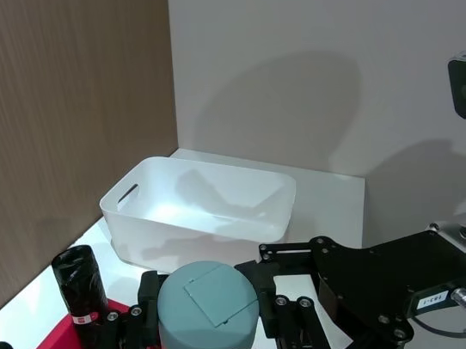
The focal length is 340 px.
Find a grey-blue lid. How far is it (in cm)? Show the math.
Location: (206, 300)
Edges: (158, 311), (257, 302)
Apparent size = sqrt((257 - 158)**2 + (311 - 302)**2) = 99 px
Physical size ~ 4.9 cm
Distance from the camera = focal length * physical size / apparent size = 340 * 4.9 / 99 = 16.8 cm
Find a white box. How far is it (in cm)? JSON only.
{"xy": [131, 198], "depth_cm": 64.5}
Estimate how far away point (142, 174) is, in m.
0.667
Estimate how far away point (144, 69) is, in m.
0.750
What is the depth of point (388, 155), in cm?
72.8
